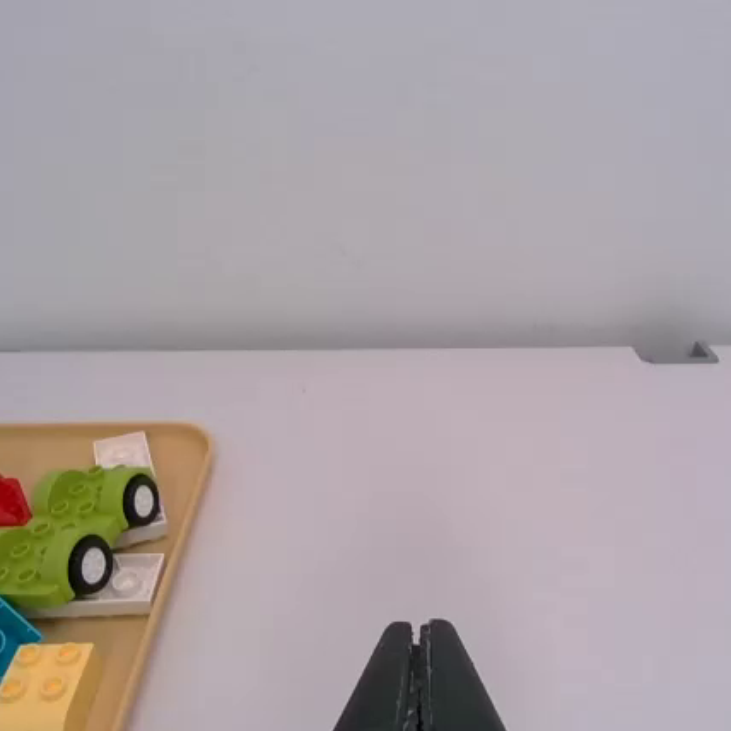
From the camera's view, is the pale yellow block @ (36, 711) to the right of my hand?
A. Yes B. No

B.

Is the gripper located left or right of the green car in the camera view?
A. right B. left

A.

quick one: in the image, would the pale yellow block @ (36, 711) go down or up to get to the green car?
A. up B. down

A.

